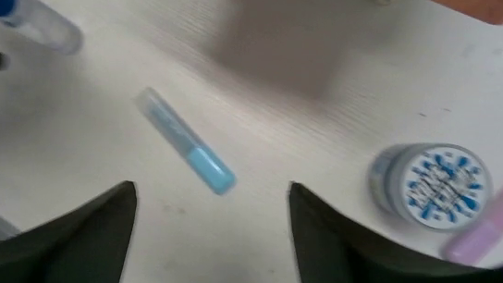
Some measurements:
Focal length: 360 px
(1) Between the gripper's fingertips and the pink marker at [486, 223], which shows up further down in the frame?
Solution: In the frame, the pink marker at [486, 223] appears further down.
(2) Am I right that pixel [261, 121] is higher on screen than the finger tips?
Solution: Yes.
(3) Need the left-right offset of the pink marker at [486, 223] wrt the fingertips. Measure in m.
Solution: Probably 0.23 m to the right.
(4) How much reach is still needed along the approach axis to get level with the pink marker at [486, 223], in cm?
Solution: Around 7 cm forward.
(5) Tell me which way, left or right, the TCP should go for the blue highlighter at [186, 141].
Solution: It's left for the blue highlighter at [186, 141].
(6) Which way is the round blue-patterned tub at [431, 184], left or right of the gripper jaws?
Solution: Looks like right.
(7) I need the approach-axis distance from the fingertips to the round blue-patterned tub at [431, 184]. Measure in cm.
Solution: 6 cm ahead.
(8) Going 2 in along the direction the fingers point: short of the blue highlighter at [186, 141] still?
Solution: yes
